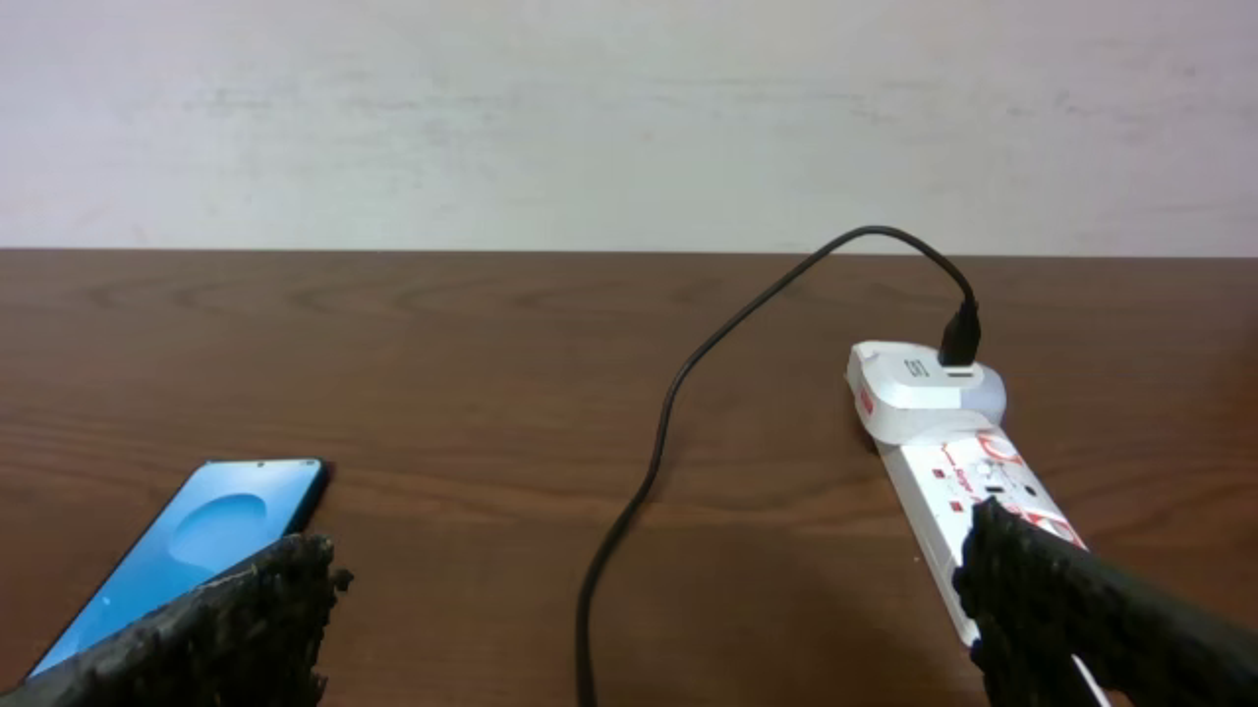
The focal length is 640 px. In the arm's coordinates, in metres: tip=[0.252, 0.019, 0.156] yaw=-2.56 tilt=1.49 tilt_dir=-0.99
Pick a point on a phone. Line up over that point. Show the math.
Phone: at (242, 501)
Spot straight below the gripper: below the image
Offset right in the image ≈ -0.201 m
Offset up in the image ≈ 0.182 m
Image right, in the arm's axes = (cos(yaw), sin(yaw)) = (cos(-2.56), sin(-2.56)) = (-0.836, -0.549)
Image up, in the arm's axes = (-sin(yaw), cos(yaw)) = (0.549, -0.836)
Move = offset right × image right + offset up × image up = -0.201 × (-0.836, -0.549) + 0.182 × (0.549, -0.836) = (0.268, -0.042) m
New position = tip + move = (0.252, 0.019) + (0.268, -0.042) = (0.520, -0.023) m
Distance to move = √(0.268² + (-0.042)²) = 0.271 m
Already lined up (within 0.02 m)? 0.271 ≥ 0.02, so no
